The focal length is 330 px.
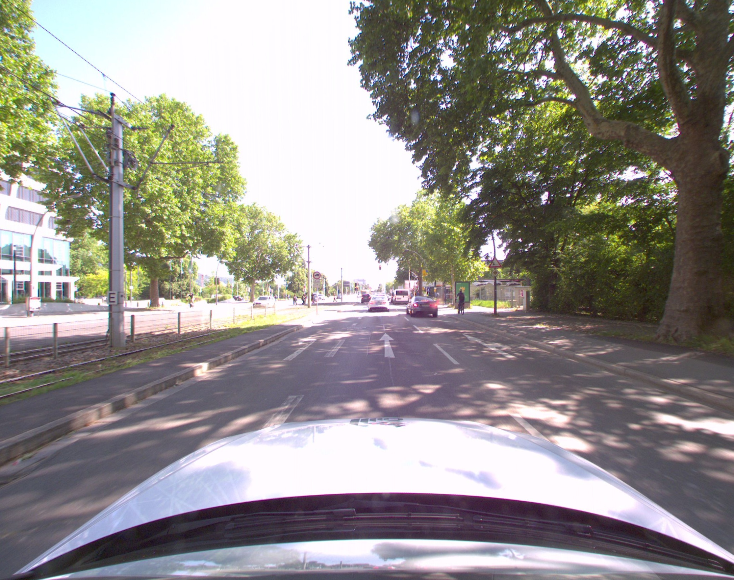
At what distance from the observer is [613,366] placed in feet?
21.2

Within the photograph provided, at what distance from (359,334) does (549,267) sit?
552 inches

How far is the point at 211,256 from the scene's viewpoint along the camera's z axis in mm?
32707

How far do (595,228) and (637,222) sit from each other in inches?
52.3

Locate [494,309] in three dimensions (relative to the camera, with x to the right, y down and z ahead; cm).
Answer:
(1067, 159, 2719)

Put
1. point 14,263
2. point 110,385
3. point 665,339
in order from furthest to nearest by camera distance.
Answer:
point 14,263 → point 665,339 → point 110,385

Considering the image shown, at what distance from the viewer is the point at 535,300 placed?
22.1m

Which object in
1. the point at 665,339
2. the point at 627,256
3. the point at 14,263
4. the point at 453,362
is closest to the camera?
the point at 453,362

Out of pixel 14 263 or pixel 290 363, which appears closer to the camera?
pixel 290 363

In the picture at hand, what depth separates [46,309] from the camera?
2758 cm

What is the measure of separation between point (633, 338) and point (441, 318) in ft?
38.3

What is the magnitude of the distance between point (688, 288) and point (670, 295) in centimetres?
52

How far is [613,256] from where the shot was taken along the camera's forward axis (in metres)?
14.6

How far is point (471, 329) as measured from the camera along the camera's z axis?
1410 centimetres

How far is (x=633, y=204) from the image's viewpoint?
44.3ft

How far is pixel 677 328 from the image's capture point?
24.9 feet

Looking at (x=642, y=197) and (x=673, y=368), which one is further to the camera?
(x=642, y=197)

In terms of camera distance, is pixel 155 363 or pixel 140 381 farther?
pixel 155 363

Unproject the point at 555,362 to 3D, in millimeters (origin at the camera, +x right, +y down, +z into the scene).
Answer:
(4182, 1596, 7173)

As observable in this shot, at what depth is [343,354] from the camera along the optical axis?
832cm

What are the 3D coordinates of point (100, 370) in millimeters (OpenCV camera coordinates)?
(-5472, 1626, 6803)

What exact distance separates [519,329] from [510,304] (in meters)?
18.4

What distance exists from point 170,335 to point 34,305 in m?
16.3
